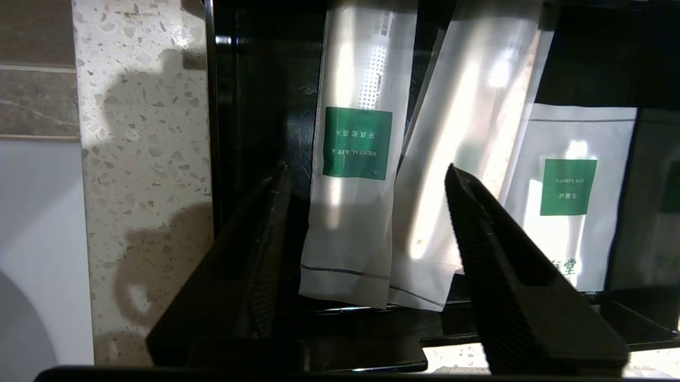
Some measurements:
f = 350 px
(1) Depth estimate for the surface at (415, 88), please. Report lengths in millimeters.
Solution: 154 millimeters
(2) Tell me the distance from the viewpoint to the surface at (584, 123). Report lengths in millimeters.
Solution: 166 millimeters
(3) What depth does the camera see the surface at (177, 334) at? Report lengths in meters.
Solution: 0.061 meters
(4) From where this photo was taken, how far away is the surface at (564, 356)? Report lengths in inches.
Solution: 2.4 inches
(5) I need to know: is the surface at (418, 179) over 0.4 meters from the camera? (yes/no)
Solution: No
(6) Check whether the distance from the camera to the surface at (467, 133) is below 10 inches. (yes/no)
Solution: Yes
